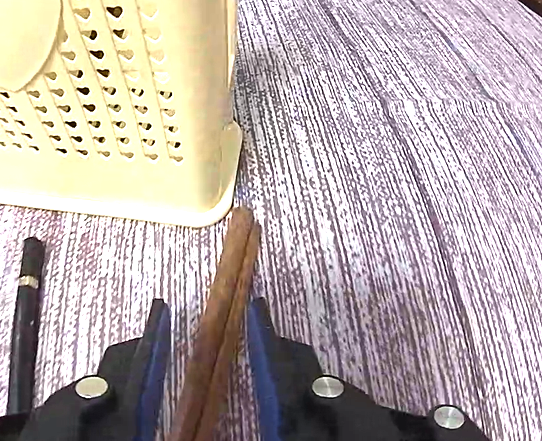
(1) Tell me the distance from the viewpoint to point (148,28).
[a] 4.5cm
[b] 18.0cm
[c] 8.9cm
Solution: [c]
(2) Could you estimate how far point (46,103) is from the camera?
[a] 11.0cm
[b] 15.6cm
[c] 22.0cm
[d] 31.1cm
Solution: [a]
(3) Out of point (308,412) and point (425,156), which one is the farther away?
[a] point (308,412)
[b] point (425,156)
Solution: [b]
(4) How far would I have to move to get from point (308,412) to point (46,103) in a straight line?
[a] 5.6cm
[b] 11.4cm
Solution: [b]
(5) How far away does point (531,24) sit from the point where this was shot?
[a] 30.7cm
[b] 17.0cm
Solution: [a]
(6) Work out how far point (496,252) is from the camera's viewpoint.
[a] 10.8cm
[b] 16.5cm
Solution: [b]
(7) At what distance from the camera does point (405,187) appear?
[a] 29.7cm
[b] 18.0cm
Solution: [b]
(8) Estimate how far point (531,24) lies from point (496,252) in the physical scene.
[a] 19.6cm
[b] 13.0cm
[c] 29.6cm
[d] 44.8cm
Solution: [c]
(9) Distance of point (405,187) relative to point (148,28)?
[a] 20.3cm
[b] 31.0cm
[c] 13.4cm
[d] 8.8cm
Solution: [c]
